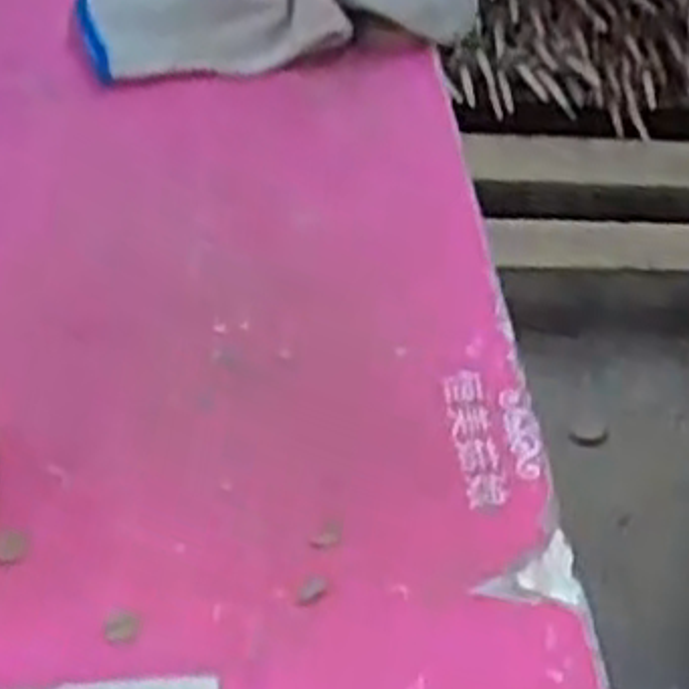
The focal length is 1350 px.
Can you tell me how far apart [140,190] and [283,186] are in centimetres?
5.6

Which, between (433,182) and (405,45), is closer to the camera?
(433,182)

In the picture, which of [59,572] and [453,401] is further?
[453,401]

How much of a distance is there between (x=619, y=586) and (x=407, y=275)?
0.767 m

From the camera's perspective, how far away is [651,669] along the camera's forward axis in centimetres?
110.7

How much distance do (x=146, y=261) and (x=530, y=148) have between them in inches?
39.28

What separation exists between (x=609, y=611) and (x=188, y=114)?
74.0 cm

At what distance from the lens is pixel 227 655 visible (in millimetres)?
378

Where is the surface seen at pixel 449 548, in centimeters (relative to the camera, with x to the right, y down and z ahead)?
(3.2, 6.2, 40.3)

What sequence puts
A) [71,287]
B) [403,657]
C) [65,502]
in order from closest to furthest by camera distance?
[403,657]
[65,502]
[71,287]

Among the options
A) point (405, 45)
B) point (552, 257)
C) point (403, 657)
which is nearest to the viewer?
point (403, 657)

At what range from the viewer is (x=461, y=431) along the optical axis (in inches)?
17.22

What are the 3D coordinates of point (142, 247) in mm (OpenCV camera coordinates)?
(-74, -35, 506)

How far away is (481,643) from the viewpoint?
373 mm

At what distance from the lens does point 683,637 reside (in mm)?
1144

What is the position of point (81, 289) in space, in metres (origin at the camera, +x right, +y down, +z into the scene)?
(-0.093, -0.019, 0.489)

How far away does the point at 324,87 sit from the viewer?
571 mm

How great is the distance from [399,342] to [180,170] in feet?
0.417

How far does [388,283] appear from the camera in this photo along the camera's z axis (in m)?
0.490

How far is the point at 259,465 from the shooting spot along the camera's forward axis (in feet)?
1.396

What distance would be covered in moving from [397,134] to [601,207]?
94.9cm

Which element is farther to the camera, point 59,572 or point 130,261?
point 130,261

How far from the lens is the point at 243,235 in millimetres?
510
